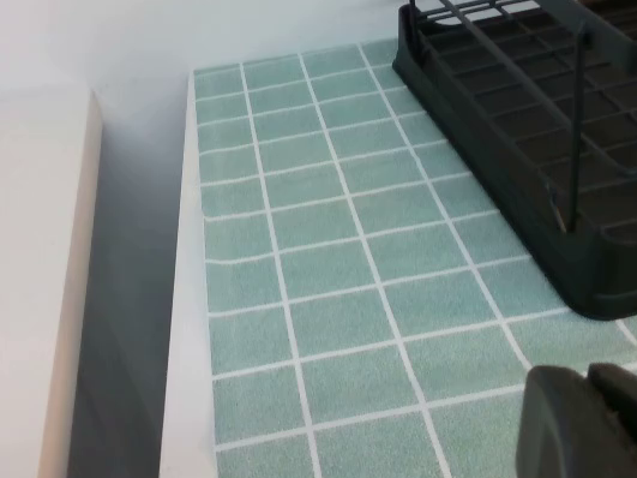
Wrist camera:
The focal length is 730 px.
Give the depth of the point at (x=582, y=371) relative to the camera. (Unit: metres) 0.317 metres.
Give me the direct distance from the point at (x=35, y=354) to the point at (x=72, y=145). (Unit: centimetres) 22.7 centimetres.
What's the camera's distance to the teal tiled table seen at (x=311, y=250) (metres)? 0.407 metres.
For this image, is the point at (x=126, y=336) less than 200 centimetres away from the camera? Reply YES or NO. YES.
